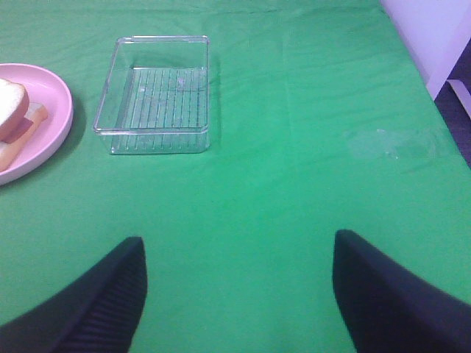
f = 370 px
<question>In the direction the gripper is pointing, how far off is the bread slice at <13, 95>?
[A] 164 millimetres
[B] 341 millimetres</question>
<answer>B</answer>
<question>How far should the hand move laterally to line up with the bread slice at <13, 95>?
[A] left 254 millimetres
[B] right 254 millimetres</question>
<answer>A</answer>
